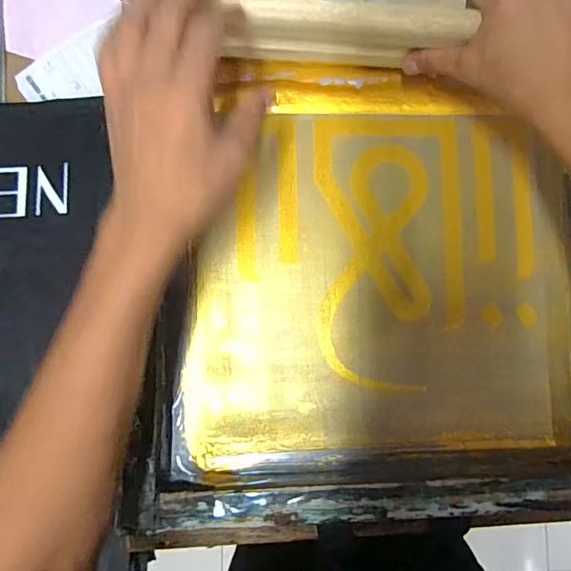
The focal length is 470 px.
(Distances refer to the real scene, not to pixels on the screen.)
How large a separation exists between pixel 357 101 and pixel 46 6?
1.459ft

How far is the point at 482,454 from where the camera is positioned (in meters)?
0.409

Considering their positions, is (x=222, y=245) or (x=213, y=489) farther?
(x=222, y=245)

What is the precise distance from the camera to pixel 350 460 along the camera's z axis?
42.1cm

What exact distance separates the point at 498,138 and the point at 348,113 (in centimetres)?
15.0

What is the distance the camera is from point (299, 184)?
0.445 meters

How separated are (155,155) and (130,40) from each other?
0.237 ft

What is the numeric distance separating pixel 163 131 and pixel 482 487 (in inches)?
14.13

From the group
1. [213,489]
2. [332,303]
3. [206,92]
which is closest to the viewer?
[206,92]

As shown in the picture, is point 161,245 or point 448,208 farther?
point 448,208

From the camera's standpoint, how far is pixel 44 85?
639 mm

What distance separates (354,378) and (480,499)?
145 mm

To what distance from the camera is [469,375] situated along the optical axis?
42.3cm

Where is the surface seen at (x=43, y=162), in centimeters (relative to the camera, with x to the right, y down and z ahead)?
(-26.8, -13.9, 58.0)

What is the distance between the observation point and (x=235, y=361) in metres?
0.435

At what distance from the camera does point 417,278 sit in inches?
17.03

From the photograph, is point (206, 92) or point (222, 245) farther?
point (222, 245)

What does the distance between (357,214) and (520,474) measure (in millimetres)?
272

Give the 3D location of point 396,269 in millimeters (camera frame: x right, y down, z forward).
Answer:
(107, -15, 435)

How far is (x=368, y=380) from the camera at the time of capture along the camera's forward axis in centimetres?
42.7

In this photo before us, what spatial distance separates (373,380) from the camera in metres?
0.427

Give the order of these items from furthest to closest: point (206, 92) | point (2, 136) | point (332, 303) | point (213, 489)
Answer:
1. point (2, 136)
2. point (332, 303)
3. point (213, 489)
4. point (206, 92)

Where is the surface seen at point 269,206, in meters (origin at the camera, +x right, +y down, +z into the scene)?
(-0.011, -0.073, 0.445)
